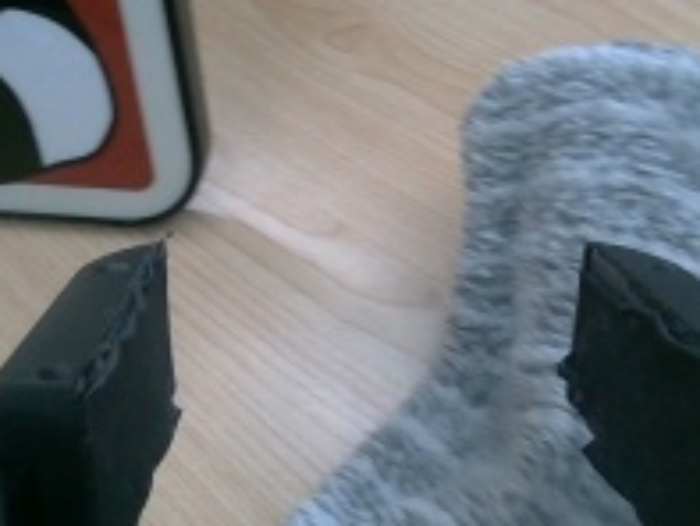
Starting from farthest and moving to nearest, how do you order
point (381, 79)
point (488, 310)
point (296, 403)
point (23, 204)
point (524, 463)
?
point (381, 79) → point (23, 204) → point (296, 403) → point (488, 310) → point (524, 463)

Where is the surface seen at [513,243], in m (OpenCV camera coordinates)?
(0.034, -0.004, 0.163)

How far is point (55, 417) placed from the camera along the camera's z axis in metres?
0.07

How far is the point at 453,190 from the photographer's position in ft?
0.73

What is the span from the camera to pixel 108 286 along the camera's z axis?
0.269ft

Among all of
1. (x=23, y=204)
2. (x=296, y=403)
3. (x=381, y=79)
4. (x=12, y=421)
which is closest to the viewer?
(x=12, y=421)

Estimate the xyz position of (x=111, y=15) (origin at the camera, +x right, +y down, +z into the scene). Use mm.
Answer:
(-54, -56, 173)

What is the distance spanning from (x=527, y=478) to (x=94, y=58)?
13.5 centimetres

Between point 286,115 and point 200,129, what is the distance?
4.4 cm

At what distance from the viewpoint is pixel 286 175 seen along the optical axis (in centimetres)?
22.8

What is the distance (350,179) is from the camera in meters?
0.23

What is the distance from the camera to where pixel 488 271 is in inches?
6.70

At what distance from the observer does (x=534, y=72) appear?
157 mm

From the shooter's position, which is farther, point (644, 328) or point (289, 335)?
point (289, 335)

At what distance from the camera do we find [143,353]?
80mm

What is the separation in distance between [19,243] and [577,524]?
17.3 cm

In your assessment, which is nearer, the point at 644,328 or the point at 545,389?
the point at 644,328

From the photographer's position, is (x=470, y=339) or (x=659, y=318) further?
(x=470, y=339)

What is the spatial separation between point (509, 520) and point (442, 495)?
2.2 centimetres

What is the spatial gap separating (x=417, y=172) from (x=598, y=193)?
0.09m

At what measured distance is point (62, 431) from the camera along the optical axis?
65mm

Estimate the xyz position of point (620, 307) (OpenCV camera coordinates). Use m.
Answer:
(0.030, 0.005, 0.087)

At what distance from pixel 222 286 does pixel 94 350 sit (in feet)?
0.46
